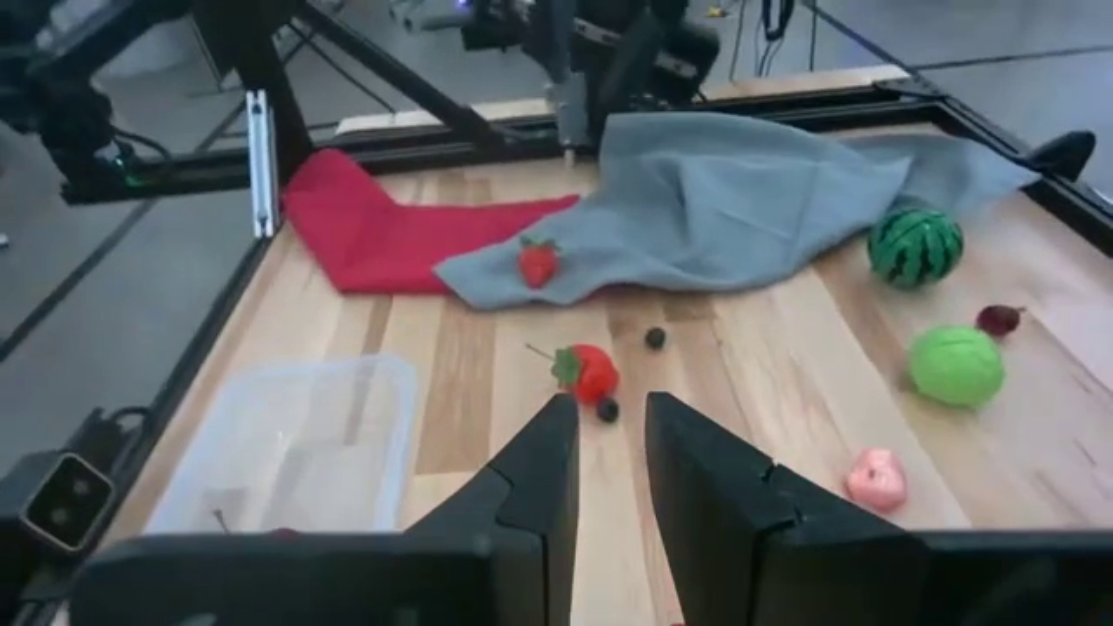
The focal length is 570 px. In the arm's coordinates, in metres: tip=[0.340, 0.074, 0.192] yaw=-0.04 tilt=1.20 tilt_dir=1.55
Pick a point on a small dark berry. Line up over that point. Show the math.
Small dark berry: pixel (607, 412)
Where the gripper would land: below the picture
Error right in the picture ≈ 0.011 m
Error up in the picture ≈ 0.162 m
Picture right, in the arm's axes = (cos(yaw), sin(yaw)) = (cos(-0.04), sin(-0.04)) = (0.999, -0.040)
Picture up, in the arm's axes = (-sin(yaw), cos(yaw)) = (0.040, 0.999)
Move = error right · picture right + error up · picture up = 0.011 · (0.999, -0.040) + 0.162 · (0.040, 0.999) = (0.017, 0.161) m
Goal = tip + move = (0.340, 0.074) + (0.017, 0.161) = (0.357, 0.235) m
Length of the move = √(0.017² + 0.161²) = 0.162 m
Already lined up (within 0.02 m)? 0.162 ≥ 0.02, so no
